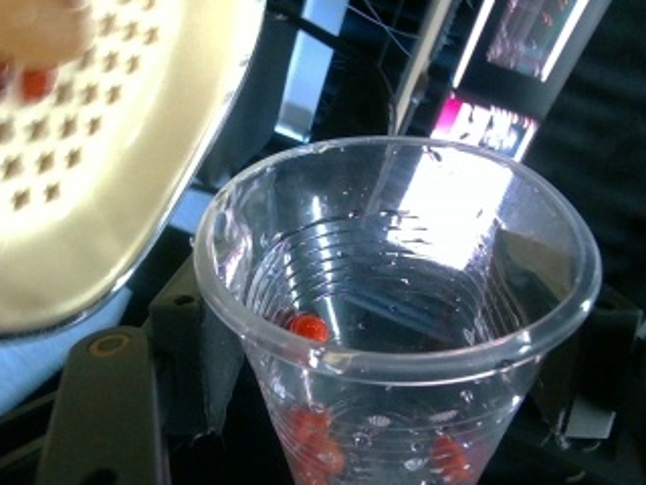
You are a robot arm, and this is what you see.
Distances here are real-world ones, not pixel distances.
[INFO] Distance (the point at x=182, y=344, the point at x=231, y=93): 0.12 metres
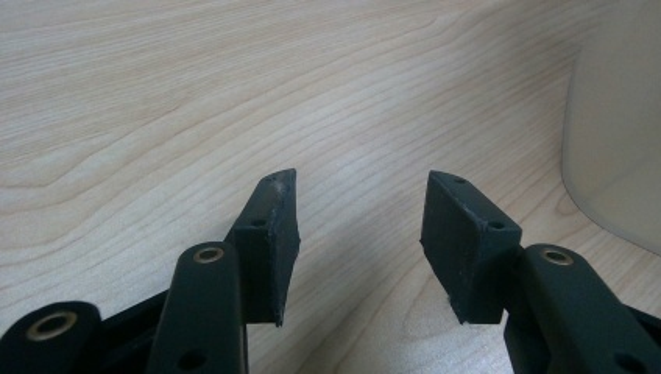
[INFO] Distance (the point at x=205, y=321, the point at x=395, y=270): 0.08 metres
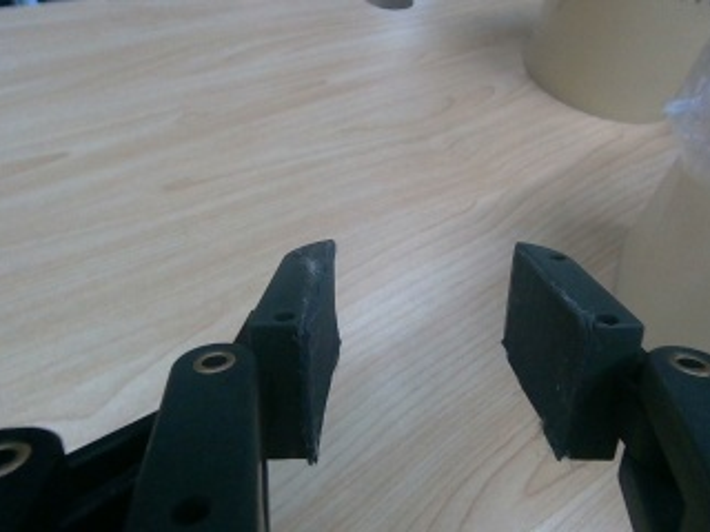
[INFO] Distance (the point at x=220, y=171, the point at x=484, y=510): 0.22 metres
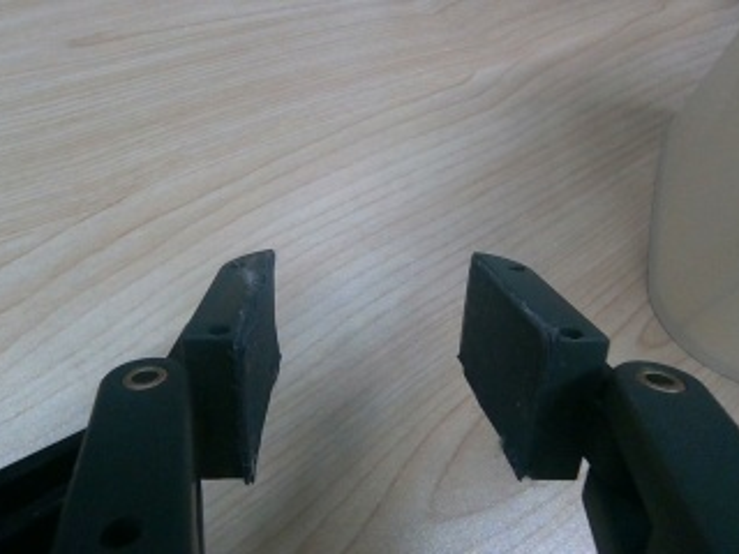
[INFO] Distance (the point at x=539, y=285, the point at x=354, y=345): 0.07 metres
